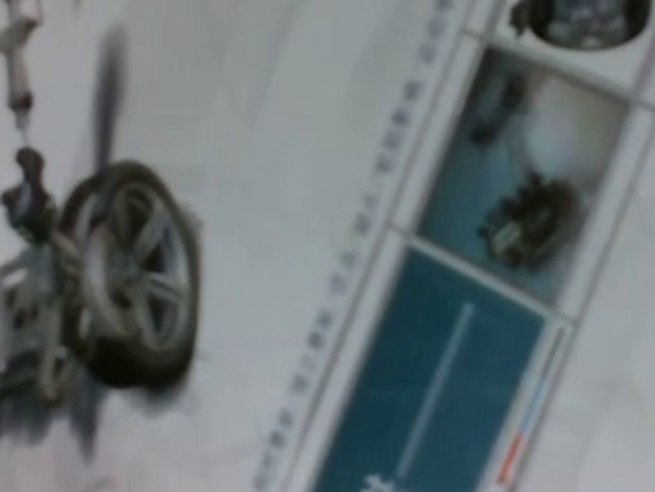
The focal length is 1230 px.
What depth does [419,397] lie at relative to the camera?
267mm

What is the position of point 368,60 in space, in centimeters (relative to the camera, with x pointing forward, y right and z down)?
(27.3, 0.9, -4.1)

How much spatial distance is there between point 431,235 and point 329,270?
0.093 feet

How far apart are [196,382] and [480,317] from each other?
3.22 inches

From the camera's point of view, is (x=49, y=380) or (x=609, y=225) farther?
(x=49, y=380)

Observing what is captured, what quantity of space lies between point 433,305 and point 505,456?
35 millimetres

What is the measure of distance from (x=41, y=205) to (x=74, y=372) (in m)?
0.05

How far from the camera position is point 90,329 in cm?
32.6

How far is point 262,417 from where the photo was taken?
293 mm

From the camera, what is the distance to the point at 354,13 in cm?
27.5

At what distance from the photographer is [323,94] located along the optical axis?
280 mm

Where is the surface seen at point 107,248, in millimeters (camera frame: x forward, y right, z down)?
(322, -57, 1)

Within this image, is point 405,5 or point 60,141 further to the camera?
point 60,141

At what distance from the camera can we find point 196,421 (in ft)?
1.00

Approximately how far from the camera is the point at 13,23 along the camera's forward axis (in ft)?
1.11

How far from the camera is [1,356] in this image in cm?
34.7

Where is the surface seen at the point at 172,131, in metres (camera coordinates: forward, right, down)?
(0.308, -0.038, -0.028)

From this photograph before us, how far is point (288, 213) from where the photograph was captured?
0.29 meters

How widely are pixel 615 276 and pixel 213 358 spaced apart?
10.7 centimetres

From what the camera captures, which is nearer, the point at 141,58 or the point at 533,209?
the point at 533,209

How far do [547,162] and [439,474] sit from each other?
0.07 metres
